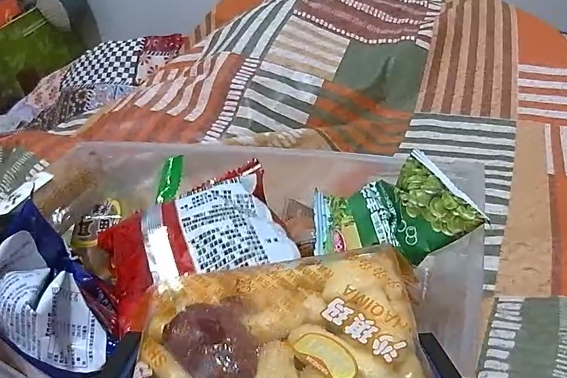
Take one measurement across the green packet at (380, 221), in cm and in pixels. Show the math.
Actual span ≈ 6.1 cm
Endpoints: (316, 248), (459, 189)
Span in pixels = √((459 − 316)² + (248 − 189)²) = 155 px
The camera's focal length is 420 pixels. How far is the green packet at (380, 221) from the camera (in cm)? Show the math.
Distance from the camera = focal length × actual span ÷ span in pixels = 420 × 6.1 ÷ 155 = 16.5 cm
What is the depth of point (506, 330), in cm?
18.2
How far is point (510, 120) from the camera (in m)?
0.404
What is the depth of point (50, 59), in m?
1.364
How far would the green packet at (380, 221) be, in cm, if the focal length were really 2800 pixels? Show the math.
Distance from the camera = focal length × actual span ÷ span in pixels = 2800 × 6.1 ÷ 155 = 110.2 cm
